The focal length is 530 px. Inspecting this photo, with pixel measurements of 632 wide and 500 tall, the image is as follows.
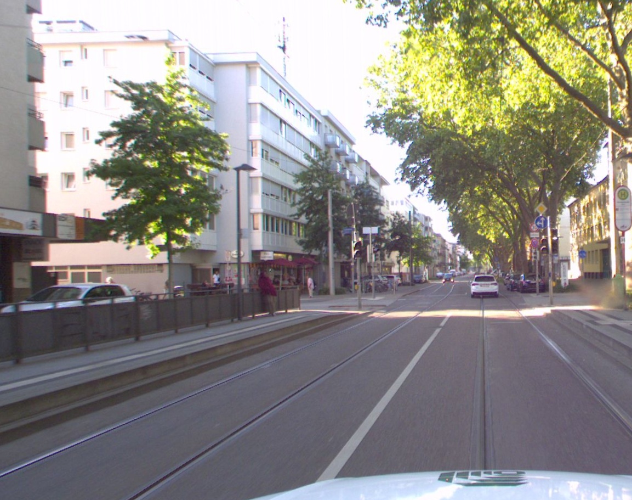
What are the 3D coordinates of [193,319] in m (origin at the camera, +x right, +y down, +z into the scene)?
(-2.79, 1.74, 14.76)

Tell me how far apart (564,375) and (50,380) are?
22.3 feet

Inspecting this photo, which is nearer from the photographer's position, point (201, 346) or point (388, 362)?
point (388, 362)

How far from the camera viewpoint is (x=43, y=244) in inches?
874

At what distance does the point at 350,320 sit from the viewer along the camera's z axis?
1869 cm

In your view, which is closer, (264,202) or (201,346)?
(201,346)

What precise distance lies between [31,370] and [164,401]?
268cm

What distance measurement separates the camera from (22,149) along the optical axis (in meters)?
22.8

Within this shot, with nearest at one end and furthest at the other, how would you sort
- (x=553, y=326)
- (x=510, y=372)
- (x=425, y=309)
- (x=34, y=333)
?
(x=510, y=372)
(x=34, y=333)
(x=553, y=326)
(x=425, y=309)

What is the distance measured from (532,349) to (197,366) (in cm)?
592

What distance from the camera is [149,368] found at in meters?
8.64

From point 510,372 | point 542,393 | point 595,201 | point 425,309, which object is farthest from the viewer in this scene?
point 595,201

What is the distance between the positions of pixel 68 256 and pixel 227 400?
120 feet

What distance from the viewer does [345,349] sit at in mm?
11444

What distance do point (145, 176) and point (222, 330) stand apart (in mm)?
10166

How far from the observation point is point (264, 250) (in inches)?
1667

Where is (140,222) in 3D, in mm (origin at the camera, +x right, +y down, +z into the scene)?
(-5861, -962, 22061)

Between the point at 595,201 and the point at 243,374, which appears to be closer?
the point at 243,374

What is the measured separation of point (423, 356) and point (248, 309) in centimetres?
888

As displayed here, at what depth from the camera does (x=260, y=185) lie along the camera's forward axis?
4223 centimetres

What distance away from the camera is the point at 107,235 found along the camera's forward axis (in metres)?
22.9

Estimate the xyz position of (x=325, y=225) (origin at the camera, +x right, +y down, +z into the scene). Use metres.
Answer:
(1.21, -1.87, 42.39)

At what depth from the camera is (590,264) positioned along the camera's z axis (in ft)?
227
